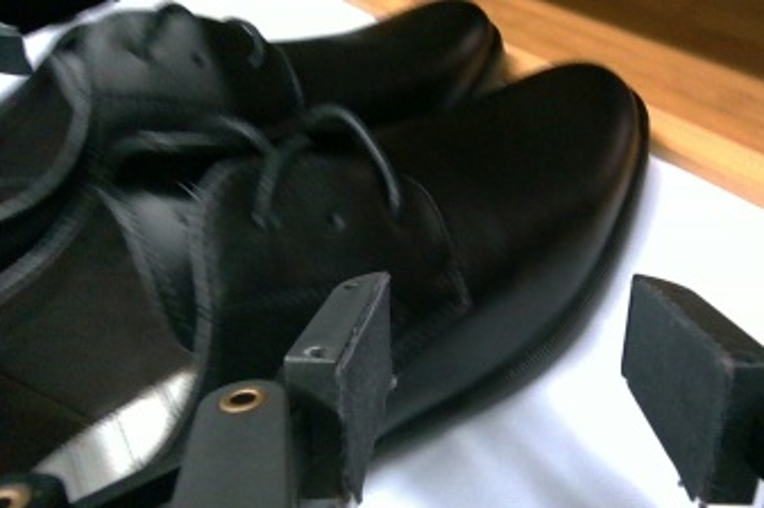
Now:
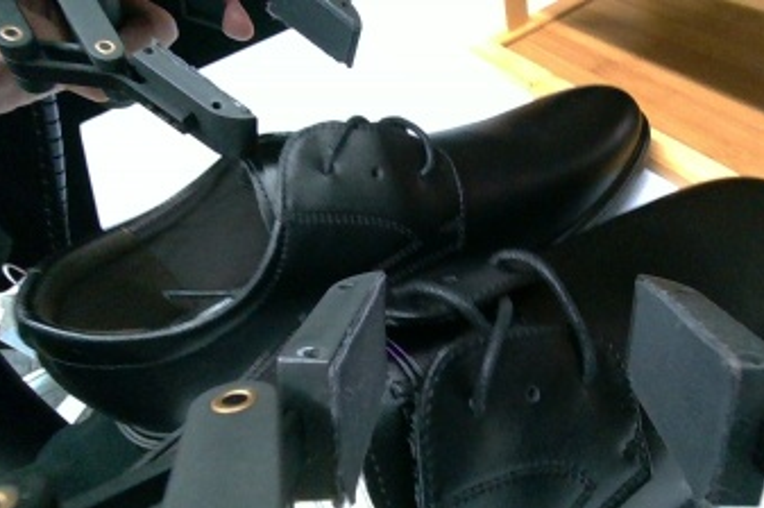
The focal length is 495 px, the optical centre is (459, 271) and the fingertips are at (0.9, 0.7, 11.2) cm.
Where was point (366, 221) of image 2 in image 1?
[192, 109]
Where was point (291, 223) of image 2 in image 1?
[101, 107]
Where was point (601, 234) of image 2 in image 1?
[434, 115]
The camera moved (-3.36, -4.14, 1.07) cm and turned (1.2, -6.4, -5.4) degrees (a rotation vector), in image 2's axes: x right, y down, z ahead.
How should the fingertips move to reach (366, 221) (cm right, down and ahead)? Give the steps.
Match in image 1: (192, 109)
Lens distortion: small
Without the rotation = (192, 109) rotated by (-1.2, 6.4, 5.4) degrees = (276, 108)
Parallax in y = 108 − 221 = -113 px
Pixels from centre = 108 − 271 = -163 px
Depth = (focal length × move down − pixels from centre × move ahead) / parallax = (495 × (-4.14) − (-163) × 1.07) / (-113) = (-2049.3 − (-174.41)) / (-113) = -1874.89 / (-113) = 16.6 cm
Right of the camera = (x − centre x) × depth / focal length = (366 − 459) × 16.6 / 495 = -3.1 cm
Down from the camera = (y − centre y) × depth / focal length = (221 − 271) × 16.6 / 495 = -1.7 cm
From the fingertips = (right, down, depth) − fingertips = (-3.1, -1.7, 16.6) − (0.9, 0.7, 11.2) = (-4.0, -2.4, 5.4) cm
Would the fingertips close on that exact spot? no
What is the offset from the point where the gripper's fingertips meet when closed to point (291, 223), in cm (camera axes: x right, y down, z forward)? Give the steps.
Match in image 1: (101, 107)
Lens distortion: small
Without the rotation = (101, 107) rotated by (-1.2, 6.4, 5.4) degrees = (196, 101)
Parallax in y = 101 − 223 = -122 px
Pixels from centre = 101 − 271 = -170 px
Depth = (focal length × move down − pixels from centre × move ahead) / parallax = (495 × (-4.14) − (-170) × 1.07) / (-122) = (-2049.3 − (-181.9)) / (-122) = -1867.4 / (-122) = 15.3 cm
Right of the camera = (x − centre x) × depth / focal length = (291 − 459) × 15.3 / 495 = -5.2 cm
Down from the camera = (y − centre y) × depth / focal length = (223 − 271) × 15.3 / 495 = -1.5 cm
From the fingertips = (right, down, depth) − fingertips = (-5.2, -1.5, 15.3) − (0.9, 0.7, 11.2) = (-6.1, -2.2, 4.1) cm
Would the fingertips close on that exact spot? no
